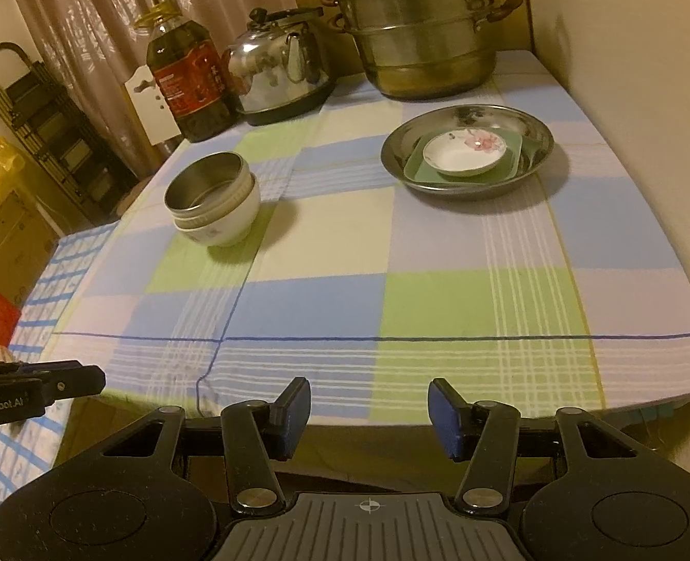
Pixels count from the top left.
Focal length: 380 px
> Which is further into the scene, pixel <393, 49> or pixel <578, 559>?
pixel <393, 49>
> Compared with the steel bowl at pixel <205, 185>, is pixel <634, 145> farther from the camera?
no
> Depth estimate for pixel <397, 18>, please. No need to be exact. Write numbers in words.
fifty-one centimetres
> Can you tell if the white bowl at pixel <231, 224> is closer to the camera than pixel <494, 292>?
no
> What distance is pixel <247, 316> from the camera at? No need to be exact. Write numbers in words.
forty centimetres
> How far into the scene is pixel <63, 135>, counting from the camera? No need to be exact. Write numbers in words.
one hundred eighty-one centimetres
